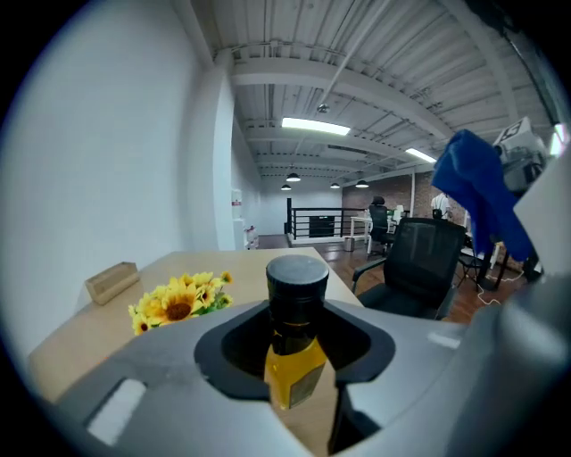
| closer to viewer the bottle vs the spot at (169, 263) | the bottle |
